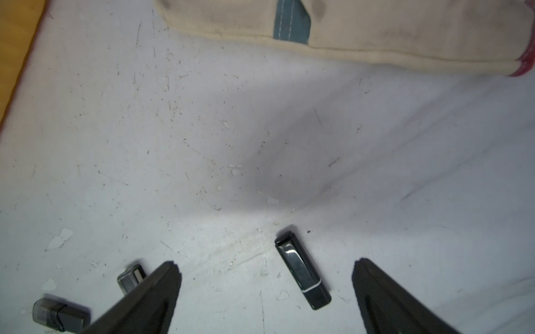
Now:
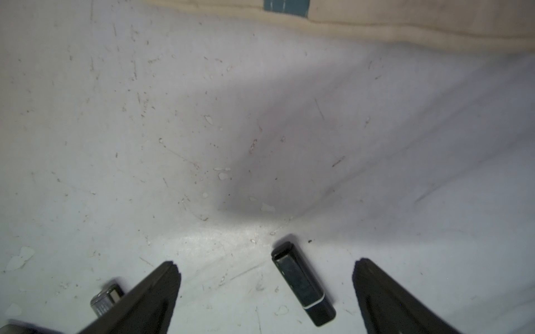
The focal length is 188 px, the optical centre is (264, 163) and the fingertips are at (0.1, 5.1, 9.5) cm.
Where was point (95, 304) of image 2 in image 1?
[121, 280]
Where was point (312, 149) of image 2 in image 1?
[311, 151]
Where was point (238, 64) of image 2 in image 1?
[251, 79]
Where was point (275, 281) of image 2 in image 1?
[277, 267]
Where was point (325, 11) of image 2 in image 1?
[322, 40]
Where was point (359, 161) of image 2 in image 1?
[352, 162]
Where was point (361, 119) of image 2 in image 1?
[353, 126]
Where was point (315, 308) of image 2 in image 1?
[312, 292]
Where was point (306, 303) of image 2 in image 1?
[304, 286]
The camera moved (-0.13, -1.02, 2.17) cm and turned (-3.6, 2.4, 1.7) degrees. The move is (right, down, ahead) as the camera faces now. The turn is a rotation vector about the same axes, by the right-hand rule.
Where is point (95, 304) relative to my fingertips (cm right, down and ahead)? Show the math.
In image 1: (121, 280)
Lens distortion: small
Corrected for the turn = (121, 280) rotated by (3.6, -2.4, -1.7) degrees = (117, 272)
Parallax in y = 272 − 304 = -32 px
Pixels from centre = 272 − 163 = 109 px
Depth = (focal length × move down − pixels from centre × move ahead) / parallax = (188 × (-1.02) − 109 × 2.17) / (-32) = (-191.76 − 236.53) / (-32) = -428.29 / (-32) = 13.4 cm
Right of the camera ≈ -12.1 cm
Down from the camera ≈ 9.4 cm
From the fingertips = (right, down, depth) − fingertips = (-12.1, 9.4, 13.4) − (0.1, 5.1, 9.5) = (-12.2, 4.3, 3.9) cm
Between the fingers? no
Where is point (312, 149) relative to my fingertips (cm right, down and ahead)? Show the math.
In image 1: (311, 151)
Lens distortion: small
Corrected for the turn = (311, 151) rotated by (3.6, -2.4, -1.7) degrees = (302, 138)
Parallax in y = 138 − 149 = -11 px
Pixels from centre = 138 − 163 = -25 px
Depth = (focal length × move down − pixels from centre × move ahead) / parallax = (188 × (-1.02) − (-25) × 2.17) / (-11) = (-191.76 − (-54.25)) / (-11) = -137.51 / (-11) = 12.5 cm
Right of the camera = (x − centre x) × depth / focal length = (312 − 264) × 12.5 / 188 = 3.2 cm
Down from the camera = (y − centre y) × depth / focal length = (149 − 163) × 12.5 / 188 = -0.9 cm
From the fingertips = (right, down, depth) − fingertips = (3.2, -0.9, 12.5) − (0.1, 5.1, 9.5) = (3.1, -6.0, 3.0) cm
Between the fingers? no
